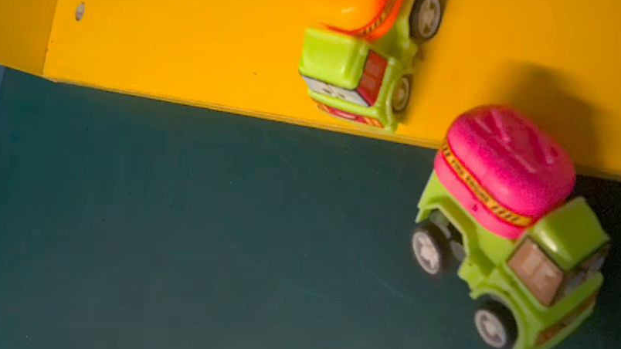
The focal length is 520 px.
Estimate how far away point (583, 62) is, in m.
0.131
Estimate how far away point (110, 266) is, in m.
0.259
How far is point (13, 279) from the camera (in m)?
0.319
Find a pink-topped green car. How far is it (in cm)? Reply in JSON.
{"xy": [502, 220], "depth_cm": 11.2}
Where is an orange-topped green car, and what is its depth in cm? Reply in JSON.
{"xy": [374, 5], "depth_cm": 13.4}
